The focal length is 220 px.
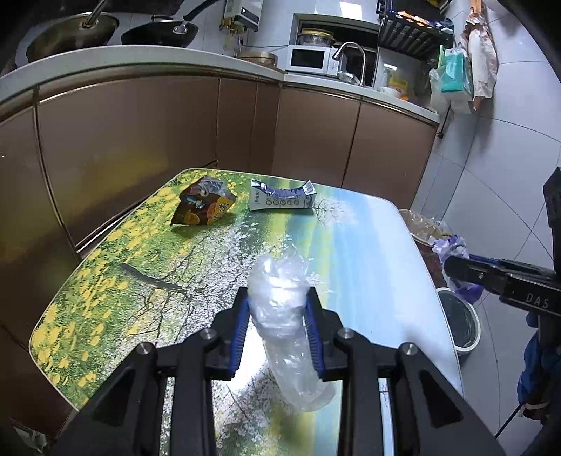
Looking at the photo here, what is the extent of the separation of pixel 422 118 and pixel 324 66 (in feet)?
2.800

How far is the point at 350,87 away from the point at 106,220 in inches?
46.13

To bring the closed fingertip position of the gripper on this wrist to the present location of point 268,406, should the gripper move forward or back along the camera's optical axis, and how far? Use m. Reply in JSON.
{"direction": "forward", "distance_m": 0.020}

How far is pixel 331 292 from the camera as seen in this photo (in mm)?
269

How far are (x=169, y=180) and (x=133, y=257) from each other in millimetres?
332

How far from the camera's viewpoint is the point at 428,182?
2.965ft

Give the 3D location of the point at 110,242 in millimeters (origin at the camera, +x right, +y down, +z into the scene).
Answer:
(-290, 10, 290)

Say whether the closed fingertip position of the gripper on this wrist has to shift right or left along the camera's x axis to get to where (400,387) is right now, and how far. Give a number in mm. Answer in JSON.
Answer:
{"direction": "right", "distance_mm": 41}

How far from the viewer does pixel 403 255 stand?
1.130 ft

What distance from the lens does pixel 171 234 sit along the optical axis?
0.327m

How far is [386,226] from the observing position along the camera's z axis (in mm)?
418

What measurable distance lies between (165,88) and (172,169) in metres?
0.230

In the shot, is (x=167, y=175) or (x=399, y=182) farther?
(x=399, y=182)

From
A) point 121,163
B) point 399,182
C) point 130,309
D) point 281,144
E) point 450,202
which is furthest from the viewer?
point 281,144

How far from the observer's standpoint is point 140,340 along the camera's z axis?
0.179 meters

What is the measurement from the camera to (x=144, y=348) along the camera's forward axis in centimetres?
6.0

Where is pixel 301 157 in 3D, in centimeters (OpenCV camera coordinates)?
(13.7, -46.5, 121.0)

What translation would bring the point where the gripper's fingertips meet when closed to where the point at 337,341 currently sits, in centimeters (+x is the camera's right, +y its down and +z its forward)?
(2.3, 0.5, -5.8)

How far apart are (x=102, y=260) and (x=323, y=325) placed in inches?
13.52

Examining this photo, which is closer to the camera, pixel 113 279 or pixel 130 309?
pixel 130 309

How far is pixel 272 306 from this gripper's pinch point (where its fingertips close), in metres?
0.031

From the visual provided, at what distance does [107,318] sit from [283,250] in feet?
0.877

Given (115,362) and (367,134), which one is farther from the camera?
(367,134)

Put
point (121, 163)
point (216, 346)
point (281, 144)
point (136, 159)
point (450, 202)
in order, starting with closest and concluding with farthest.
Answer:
point (216, 346) → point (121, 163) → point (136, 159) → point (450, 202) → point (281, 144)

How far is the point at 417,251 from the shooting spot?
0.360 metres

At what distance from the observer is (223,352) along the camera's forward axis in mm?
69

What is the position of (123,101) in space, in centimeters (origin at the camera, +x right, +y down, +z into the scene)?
(-31.5, -27.6, 28.9)
